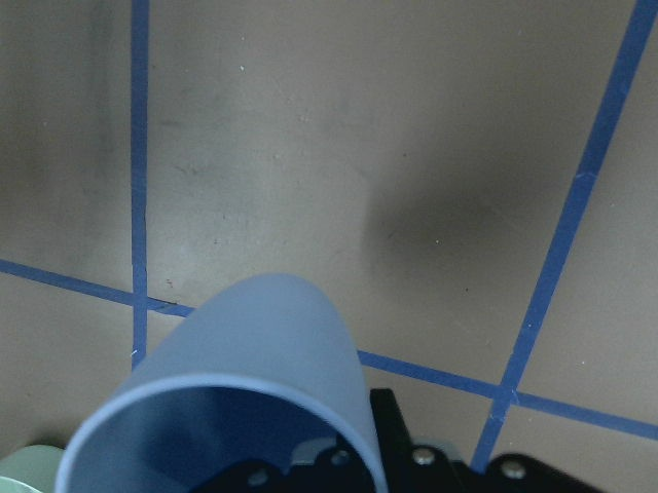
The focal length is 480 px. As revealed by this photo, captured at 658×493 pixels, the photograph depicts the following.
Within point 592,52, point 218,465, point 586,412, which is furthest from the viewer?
point 586,412

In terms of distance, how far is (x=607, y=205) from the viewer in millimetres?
234

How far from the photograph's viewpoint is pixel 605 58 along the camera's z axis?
212 mm

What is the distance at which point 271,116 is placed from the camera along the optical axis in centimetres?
25.2

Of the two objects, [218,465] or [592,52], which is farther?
[592,52]

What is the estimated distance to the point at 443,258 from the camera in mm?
260

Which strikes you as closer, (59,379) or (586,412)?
(586,412)

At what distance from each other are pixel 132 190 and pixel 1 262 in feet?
0.400

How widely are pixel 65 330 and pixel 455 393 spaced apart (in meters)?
0.267

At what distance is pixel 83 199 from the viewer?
29.3 cm

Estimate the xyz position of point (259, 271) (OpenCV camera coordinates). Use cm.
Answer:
(-4.3, 1.5, 28.6)

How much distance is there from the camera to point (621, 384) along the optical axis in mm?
266

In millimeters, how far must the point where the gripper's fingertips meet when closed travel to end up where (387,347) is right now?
129

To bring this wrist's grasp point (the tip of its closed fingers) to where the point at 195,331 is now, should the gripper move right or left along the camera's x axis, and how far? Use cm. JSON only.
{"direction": "left", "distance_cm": 5.0}

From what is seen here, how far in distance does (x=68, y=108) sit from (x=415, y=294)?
0.225 metres

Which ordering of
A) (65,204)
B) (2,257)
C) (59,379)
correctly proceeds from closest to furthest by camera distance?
1. (65,204)
2. (2,257)
3. (59,379)

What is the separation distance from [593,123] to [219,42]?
18.7cm

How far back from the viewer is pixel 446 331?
27.6cm

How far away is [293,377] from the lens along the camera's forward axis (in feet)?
0.374

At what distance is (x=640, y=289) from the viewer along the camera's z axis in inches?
9.65

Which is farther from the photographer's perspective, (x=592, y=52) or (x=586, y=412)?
(x=586, y=412)

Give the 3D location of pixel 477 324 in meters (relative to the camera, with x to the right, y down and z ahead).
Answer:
(0.083, 0.044, 0.270)

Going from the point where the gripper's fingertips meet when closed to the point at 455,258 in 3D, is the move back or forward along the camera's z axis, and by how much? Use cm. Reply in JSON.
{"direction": "forward", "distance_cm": 9.9}

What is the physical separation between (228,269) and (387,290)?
9.6 centimetres

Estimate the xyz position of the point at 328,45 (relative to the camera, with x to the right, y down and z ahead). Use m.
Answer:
(-0.001, -0.098, 0.234)

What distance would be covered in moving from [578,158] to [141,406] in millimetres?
216

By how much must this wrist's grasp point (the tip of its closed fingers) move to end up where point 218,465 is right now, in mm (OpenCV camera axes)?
(-52, 22, 12)
